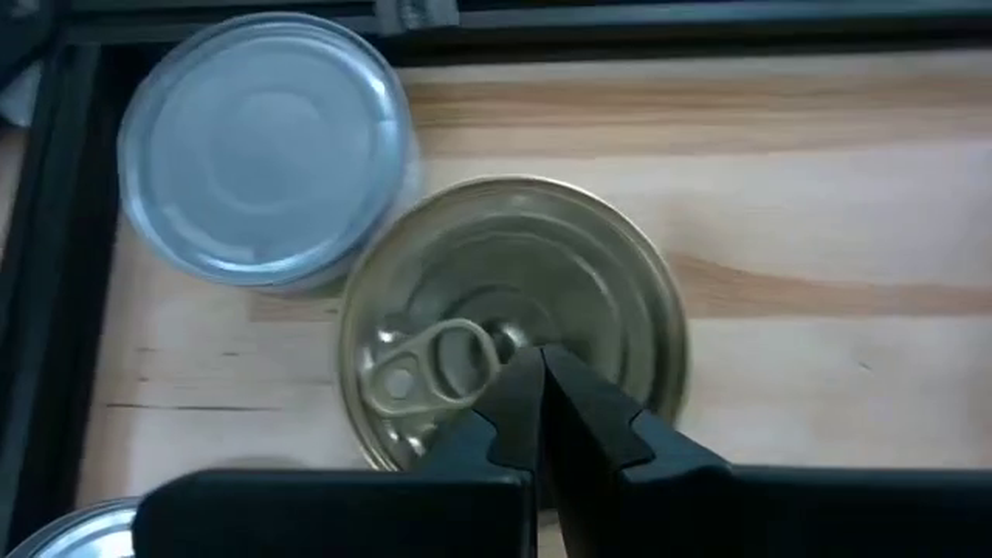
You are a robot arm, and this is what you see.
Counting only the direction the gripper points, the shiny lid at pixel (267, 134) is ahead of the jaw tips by 5.3 cm.
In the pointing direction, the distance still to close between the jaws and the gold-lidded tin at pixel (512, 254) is 2.1 cm.
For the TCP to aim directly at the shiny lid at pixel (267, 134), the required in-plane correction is 7.7 cm to the left and 4.7 cm up.
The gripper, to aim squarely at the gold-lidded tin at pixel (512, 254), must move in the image up.
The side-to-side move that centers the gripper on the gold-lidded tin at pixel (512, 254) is 0.7 cm to the left.
